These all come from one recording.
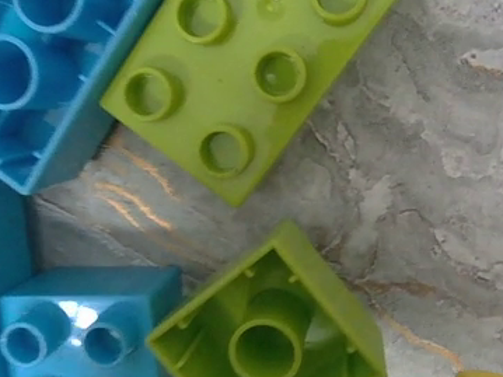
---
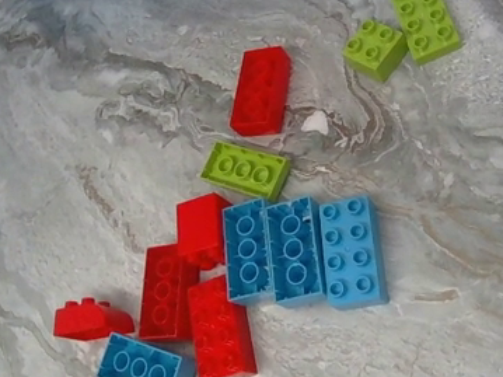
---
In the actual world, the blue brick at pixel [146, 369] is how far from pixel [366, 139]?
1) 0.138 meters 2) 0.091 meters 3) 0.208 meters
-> 3) 0.208 meters
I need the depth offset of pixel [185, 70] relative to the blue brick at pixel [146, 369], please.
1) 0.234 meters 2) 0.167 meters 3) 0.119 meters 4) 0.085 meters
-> 3) 0.119 meters
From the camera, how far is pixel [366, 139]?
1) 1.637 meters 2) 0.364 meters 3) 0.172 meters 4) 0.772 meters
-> 2) 0.364 meters
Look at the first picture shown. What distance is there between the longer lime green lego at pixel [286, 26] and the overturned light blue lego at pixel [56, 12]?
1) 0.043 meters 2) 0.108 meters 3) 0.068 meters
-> 1) 0.043 meters
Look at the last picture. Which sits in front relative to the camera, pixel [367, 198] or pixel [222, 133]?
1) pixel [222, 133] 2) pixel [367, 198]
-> 2) pixel [367, 198]
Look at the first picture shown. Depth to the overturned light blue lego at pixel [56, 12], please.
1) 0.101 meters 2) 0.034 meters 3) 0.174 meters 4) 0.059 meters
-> 1) 0.101 meters
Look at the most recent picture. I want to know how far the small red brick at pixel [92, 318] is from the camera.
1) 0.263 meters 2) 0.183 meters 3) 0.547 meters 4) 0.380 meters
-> 4) 0.380 meters
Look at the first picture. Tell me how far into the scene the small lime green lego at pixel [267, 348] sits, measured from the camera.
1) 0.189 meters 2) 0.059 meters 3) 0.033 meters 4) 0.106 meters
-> 4) 0.106 meters
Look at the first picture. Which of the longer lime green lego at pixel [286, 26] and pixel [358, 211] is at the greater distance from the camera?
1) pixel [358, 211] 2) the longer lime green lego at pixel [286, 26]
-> 1) pixel [358, 211]
